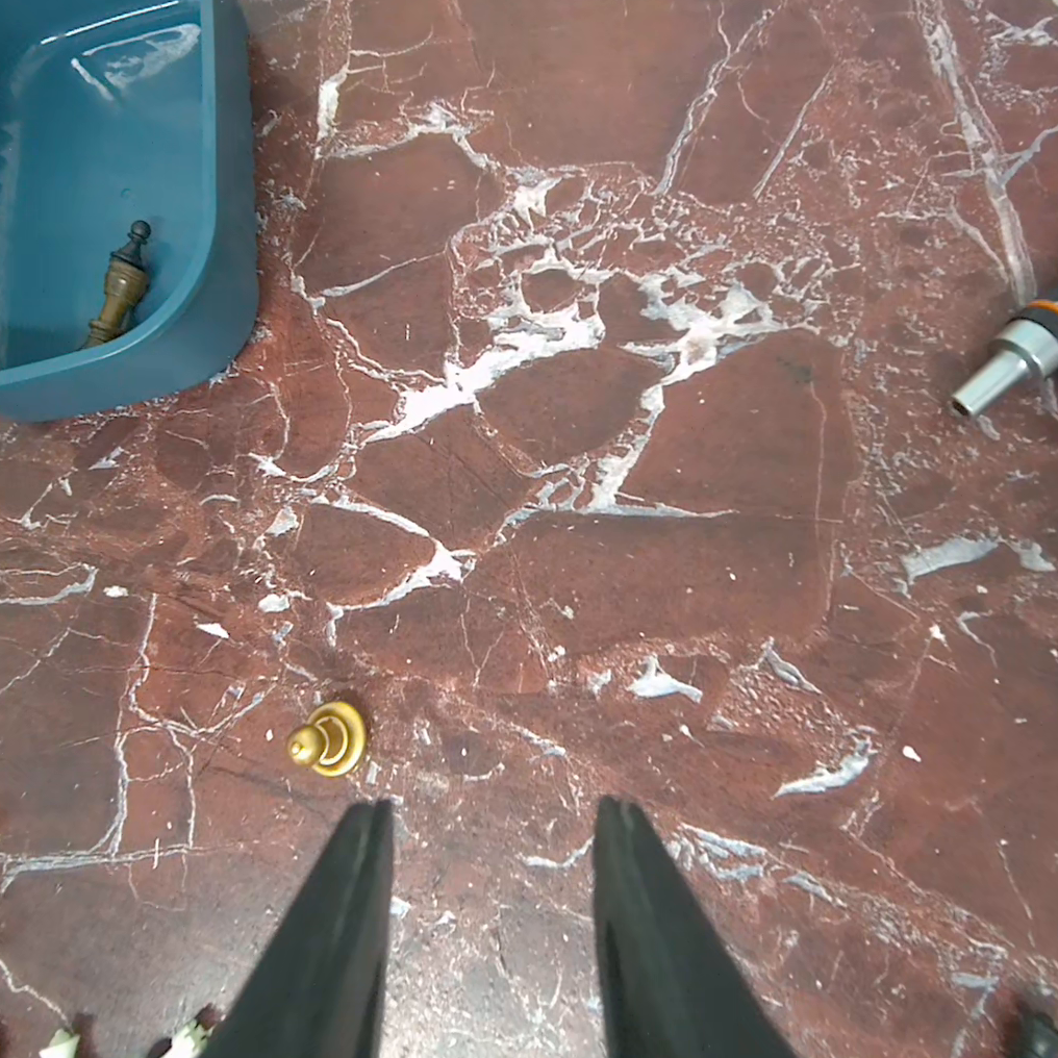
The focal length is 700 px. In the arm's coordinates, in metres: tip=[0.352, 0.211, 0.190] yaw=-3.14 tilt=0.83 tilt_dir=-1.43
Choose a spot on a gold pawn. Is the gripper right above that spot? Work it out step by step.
Gold pawn: pixel (329, 739)
Where the gripper would land: (560, 765)
Offset right in the image ≈ -0.085 m
Offset up in the image ≈ 0.008 m
Image right, in the arm's axes = (cos(yaw), sin(yaw)) = (cos(-3.14), sin(-3.14)) = (-1.000, -0.002)
Image up, in the arm's axes = (-sin(yaw), cos(yaw)) = (0.002, -1.000)
Move = offset right * image right + offset up * image up = -0.085 * (-1.000, -0.002) + 0.008 * (0.002, -1.000) = (0.085, -0.008) m
New position = tip + move = (0.352, 0.211) + (0.085, -0.008) = (0.437, 0.203) m
Distance to move = sqrt(0.085^2 + (-0.008)^2) = 0.085 m
Lined up (within 0.02 m)? 0.085 >= 0.02, so no
